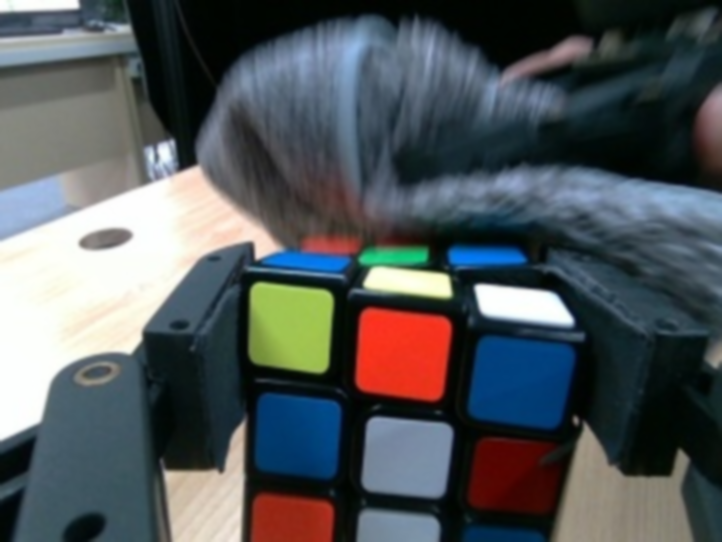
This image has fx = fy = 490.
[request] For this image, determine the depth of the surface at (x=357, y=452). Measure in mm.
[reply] 90 millimeters
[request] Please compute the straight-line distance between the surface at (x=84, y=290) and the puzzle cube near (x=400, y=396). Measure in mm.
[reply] 378 millimeters
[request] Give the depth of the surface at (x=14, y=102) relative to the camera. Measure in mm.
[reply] 1435 millimeters
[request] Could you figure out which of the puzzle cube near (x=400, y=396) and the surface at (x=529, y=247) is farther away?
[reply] the surface at (x=529, y=247)
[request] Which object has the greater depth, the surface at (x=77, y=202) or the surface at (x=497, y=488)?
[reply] the surface at (x=77, y=202)
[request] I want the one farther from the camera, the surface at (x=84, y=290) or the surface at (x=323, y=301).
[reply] the surface at (x=84, y=290)
